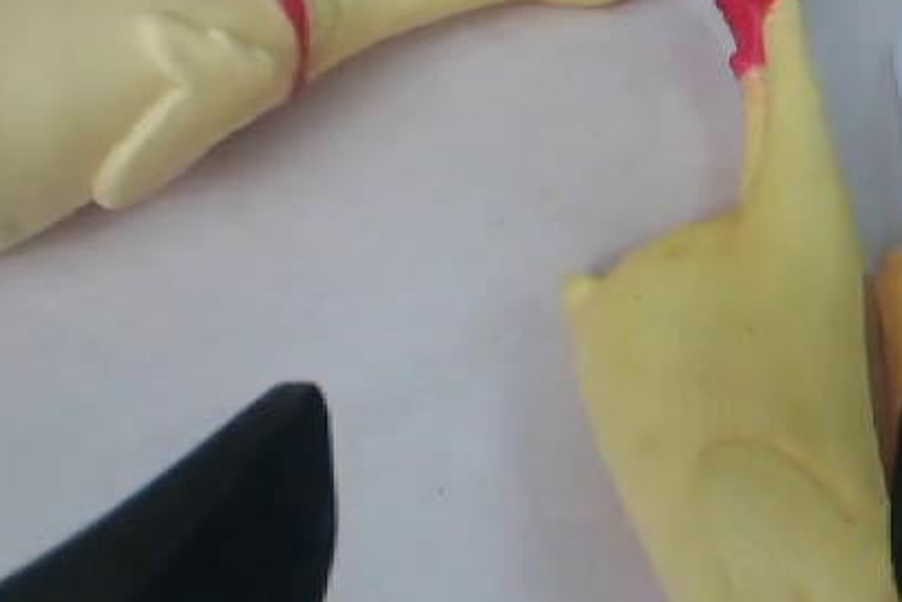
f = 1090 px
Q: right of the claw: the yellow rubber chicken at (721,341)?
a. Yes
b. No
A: a
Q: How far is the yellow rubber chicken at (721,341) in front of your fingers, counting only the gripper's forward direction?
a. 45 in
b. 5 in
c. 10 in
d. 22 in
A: b
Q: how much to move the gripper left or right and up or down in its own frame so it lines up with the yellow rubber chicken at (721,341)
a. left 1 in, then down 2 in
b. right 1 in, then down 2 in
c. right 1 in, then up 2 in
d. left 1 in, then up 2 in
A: b
